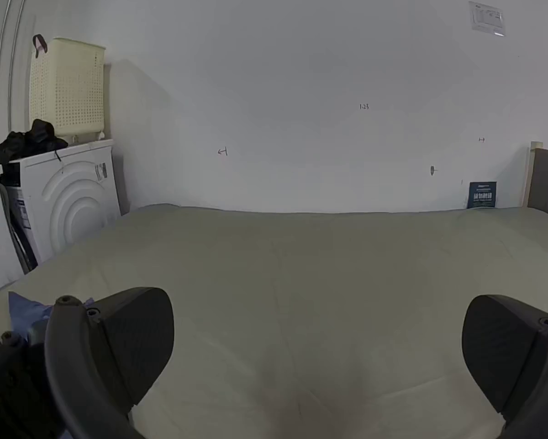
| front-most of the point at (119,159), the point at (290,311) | The point at (290,311). |
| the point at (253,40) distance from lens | 953 mm. |
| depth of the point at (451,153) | 971 mm. |
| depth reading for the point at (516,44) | 675 mm. |
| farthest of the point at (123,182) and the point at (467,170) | The point at (123,182). |
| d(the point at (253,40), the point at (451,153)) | 1055 mm. |
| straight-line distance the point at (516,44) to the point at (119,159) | 2243 mm. |
